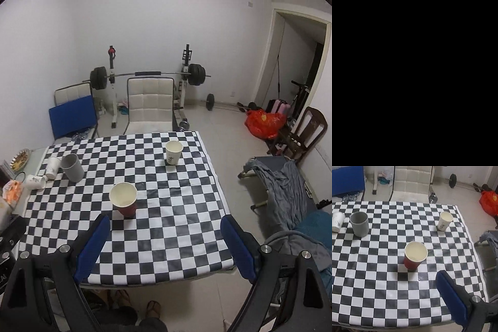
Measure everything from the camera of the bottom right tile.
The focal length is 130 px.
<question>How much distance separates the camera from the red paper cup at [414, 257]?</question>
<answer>approximately 51.8 cm</answer>
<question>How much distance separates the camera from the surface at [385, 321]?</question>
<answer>approximately 44.8 cm</answer>
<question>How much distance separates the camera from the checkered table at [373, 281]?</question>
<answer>approximately 52.6 cm</answer>
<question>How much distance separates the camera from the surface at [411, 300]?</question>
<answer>approximately 51.6 cm</answer>
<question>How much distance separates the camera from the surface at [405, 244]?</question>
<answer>approximately 65.8 cm</answer>
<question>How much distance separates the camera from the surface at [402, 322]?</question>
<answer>approximately 46.0 cm</answer>
